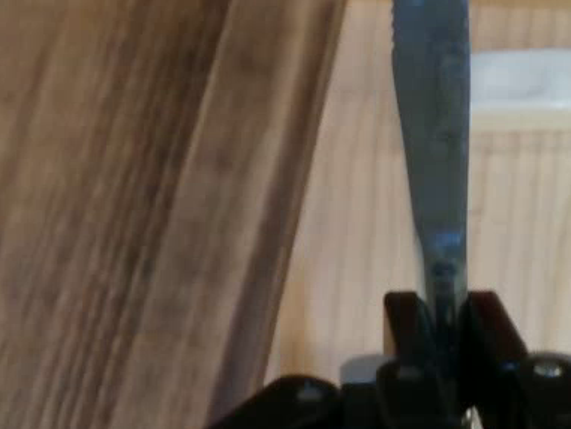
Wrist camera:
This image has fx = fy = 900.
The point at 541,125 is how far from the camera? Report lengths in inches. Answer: 18.5
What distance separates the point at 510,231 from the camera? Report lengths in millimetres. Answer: 454
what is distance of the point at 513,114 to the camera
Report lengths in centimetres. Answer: 46.6
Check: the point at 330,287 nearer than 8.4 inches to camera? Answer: no
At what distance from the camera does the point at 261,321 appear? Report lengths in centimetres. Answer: 33.8
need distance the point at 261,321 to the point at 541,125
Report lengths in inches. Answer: 8.3
